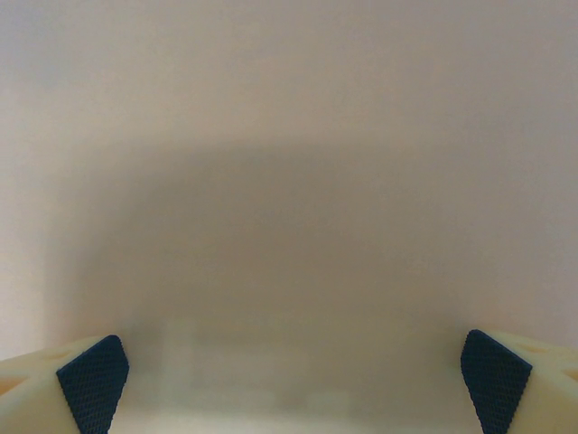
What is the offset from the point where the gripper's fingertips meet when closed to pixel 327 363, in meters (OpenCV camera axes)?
(0.009, 0.004, 0.002)

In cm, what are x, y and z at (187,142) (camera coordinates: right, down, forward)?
(-2.7, -2.0, 9.2)

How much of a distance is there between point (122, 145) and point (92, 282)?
0.038m

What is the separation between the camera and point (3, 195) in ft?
0.305

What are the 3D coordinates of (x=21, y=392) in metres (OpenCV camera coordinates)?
(-0.049, 0.032, 0.064)

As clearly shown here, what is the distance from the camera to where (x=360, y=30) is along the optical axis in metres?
0.090

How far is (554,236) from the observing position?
0.304 ft

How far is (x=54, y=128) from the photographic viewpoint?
9.2 cm

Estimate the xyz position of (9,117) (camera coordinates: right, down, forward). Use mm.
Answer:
(-74, -26, 92)

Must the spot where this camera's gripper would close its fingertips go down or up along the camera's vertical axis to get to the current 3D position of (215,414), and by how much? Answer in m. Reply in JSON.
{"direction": "down", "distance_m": 0.019}

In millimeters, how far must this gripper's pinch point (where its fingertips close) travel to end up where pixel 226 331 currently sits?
19

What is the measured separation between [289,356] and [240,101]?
0.069m

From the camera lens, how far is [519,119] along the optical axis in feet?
0.298

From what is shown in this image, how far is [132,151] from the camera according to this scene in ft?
0.302

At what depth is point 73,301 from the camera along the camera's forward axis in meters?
0.095

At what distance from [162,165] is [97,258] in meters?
0.030

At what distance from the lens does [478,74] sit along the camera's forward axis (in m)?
0.090

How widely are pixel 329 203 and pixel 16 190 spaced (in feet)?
0.272

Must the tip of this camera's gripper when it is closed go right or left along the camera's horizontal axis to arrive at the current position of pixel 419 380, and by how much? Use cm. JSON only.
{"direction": "right", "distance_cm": 3.4}

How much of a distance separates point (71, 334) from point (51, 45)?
7.6 centimetres

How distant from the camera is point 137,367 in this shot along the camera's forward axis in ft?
0.314
